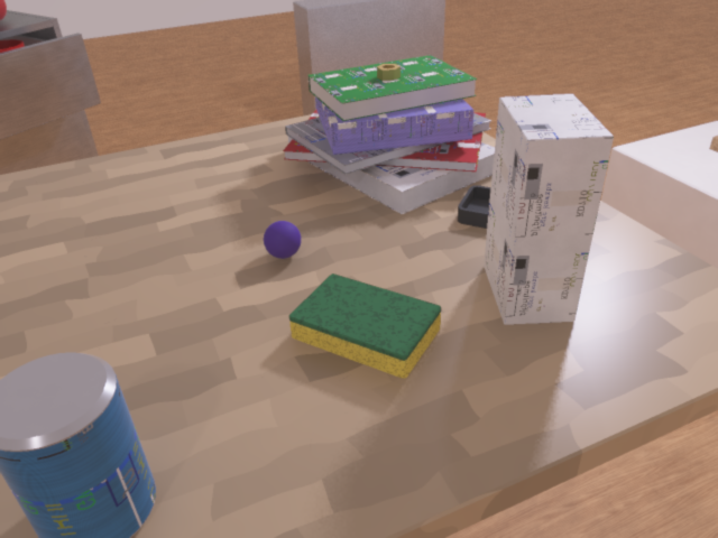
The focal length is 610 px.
> I want to know how far the ball @ (282,239) is from the camera.
around 24.4 inches
> What is the depth value of the sponge @ (367,324)?
around 20.1 inches
> checking depth order, the nut @ (388,72) or the box @ (543,205) nearer the camera?
the box
> Does pixel (62,377) sit beyond the 8.1 inches mark from the camera? Reply YES or NO.
YES
